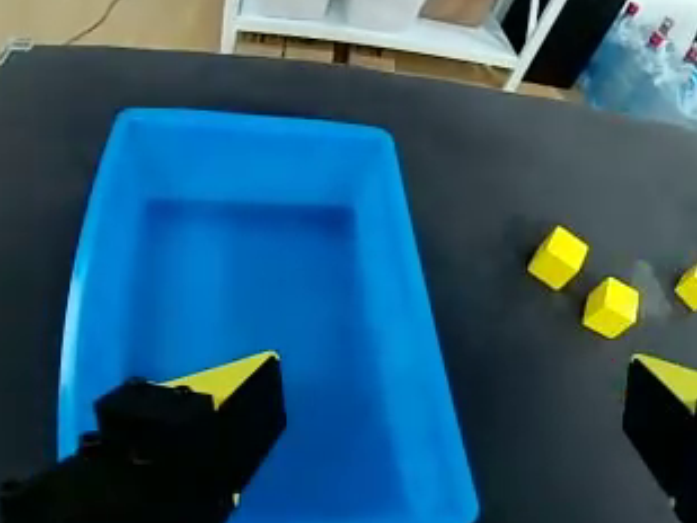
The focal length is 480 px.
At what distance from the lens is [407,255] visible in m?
0.243

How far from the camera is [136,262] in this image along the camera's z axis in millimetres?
274

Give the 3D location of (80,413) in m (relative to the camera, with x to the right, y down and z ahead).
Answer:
(-0.117, 0.067, 0.172)

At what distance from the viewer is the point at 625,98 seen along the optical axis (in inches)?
62.15

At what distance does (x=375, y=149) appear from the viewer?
11.24 inches

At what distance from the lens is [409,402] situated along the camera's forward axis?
230 millimetres

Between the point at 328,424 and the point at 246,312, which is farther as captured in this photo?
the point at 246,312

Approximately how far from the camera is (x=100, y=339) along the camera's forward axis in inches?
8.37

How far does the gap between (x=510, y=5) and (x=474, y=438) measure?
6.254ft

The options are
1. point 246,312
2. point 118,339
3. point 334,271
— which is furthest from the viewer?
point 334,271

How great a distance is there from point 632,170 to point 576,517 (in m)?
0.379

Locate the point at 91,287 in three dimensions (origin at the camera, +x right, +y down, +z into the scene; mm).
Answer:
(-124, 16, 204)

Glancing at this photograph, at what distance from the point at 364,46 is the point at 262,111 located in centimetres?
139.9

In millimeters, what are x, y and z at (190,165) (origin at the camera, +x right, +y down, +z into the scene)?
(-101, -56, 285)

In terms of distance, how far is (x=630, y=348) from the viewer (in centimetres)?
32.1

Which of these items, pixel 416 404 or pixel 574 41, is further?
pixel 574 41

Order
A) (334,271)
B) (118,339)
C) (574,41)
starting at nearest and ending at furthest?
(118,339) < (334,271) < (574,41)

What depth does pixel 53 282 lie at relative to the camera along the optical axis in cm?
25.8

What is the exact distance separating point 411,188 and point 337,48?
141.4cm

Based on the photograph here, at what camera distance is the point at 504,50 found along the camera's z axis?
160.9cm

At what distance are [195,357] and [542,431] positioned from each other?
0.214 m

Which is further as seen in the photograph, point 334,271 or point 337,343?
point 334,271

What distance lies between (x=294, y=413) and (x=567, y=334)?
7.90 inches
